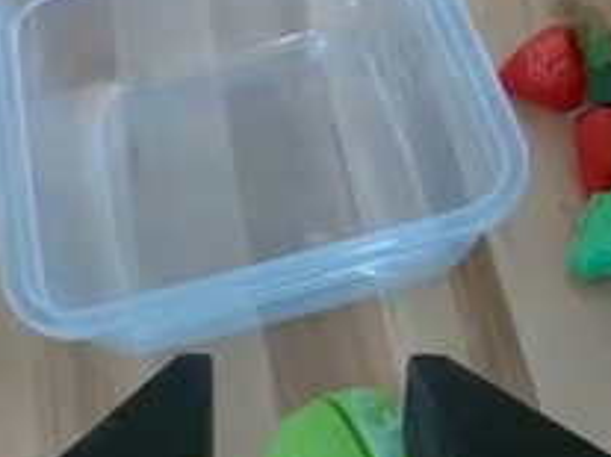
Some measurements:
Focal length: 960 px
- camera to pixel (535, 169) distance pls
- Around 378 mm.
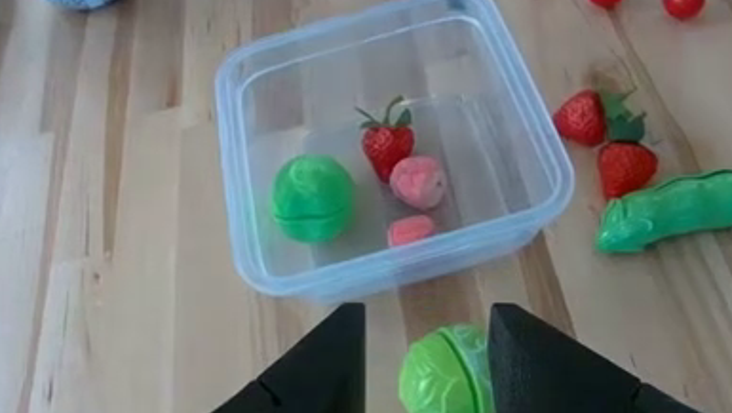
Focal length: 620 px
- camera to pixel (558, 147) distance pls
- Around 302 mm.
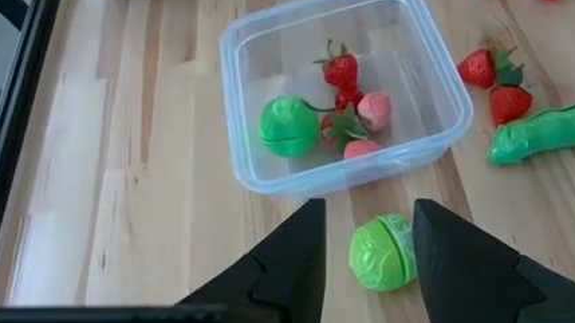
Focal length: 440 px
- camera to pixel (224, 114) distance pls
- Around 427 mm.
